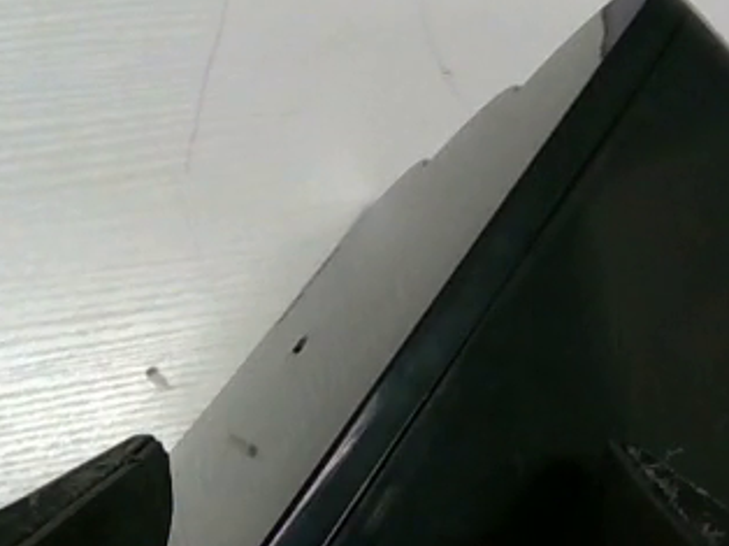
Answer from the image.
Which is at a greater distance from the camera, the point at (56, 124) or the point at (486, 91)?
The point at (486, 91).

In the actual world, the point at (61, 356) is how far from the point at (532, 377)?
Roughly 0.200 metres.

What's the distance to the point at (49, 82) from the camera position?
Roughly 0.324 metres.

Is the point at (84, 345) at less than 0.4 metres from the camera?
Yes.

